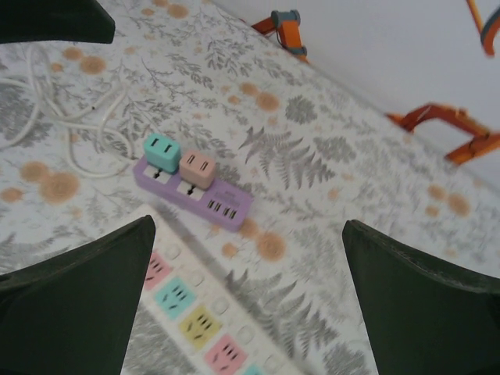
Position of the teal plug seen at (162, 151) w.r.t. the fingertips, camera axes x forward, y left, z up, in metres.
[0.219, 0.106, 0.060]
